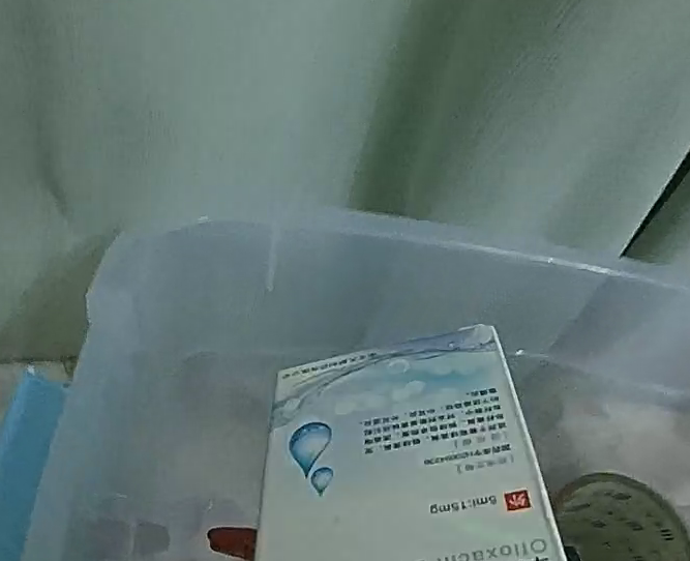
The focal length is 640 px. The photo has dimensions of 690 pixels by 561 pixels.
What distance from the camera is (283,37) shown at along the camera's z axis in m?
0.231

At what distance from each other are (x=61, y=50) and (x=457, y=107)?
155 millimetres

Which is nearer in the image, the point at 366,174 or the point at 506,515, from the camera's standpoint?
the point at 506,515

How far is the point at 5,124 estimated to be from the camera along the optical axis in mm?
249

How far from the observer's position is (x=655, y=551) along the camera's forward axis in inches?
10.23

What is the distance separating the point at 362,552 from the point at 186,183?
204 millimetres

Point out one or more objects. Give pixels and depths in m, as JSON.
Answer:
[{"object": "bin", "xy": [624, 311], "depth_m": 0.247}]

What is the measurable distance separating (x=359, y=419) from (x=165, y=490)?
228mm

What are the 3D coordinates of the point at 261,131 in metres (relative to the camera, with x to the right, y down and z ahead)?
(-0.035, -0.062, 0.256)

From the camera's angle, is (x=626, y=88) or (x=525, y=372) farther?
(x=525, y=372)

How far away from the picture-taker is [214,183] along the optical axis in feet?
0.867

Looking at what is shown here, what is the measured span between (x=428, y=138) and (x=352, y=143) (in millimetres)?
36

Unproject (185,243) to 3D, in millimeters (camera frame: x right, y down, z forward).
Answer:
(-54, -14, 214)

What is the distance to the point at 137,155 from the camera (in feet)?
0.805

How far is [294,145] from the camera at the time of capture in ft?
0.882

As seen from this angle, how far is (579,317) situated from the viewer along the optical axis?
250mm

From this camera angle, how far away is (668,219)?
0.283m
